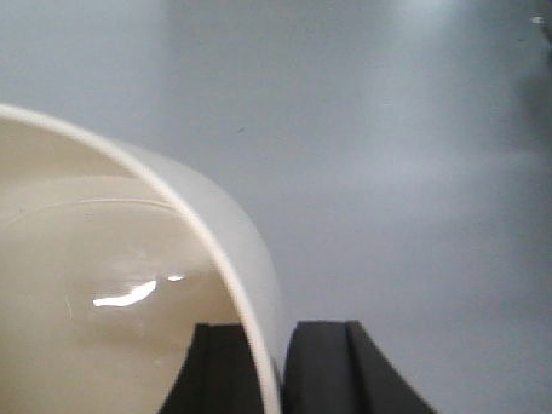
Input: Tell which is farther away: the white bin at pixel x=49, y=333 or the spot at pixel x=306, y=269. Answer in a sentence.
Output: Of the white bin at pixel x=49, y=333 and the spot at pixel x=306, y=269, the one sitting further away is the spot at pixel x=306, y=269.
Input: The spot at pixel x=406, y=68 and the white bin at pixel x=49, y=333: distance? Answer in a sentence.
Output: The spot at pixel x=406, y=68 and the white bin at pixel x=49, y=333 sit about 1.68 m from each other.
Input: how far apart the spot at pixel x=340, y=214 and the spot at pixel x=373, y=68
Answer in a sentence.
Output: The distance from the spot at pixel x=340, y=214 to the spot at pixel x=373, y=68 is 0.57 m.
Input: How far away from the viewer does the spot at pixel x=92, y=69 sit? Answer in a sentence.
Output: The estimated depth of the spot at pixel x=92, y=69 from the camera is 1.69 m.
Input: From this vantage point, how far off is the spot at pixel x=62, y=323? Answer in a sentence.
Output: The camera sees the spot at pixel x=62, y=323 at a depth of 0.18 m.
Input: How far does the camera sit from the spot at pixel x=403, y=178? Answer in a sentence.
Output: The range from the camera to the spot at pixel x=403, y=178 is 1.45 m.
